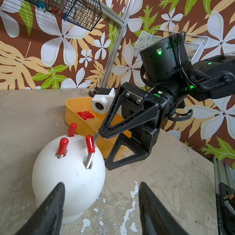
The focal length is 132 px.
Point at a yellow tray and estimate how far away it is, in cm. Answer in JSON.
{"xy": [68, 106], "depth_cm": 40.0}
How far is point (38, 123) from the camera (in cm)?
39.0
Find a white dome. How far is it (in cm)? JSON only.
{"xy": [69, 183], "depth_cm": 17.2}
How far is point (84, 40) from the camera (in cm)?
66.8
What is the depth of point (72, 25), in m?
0.59
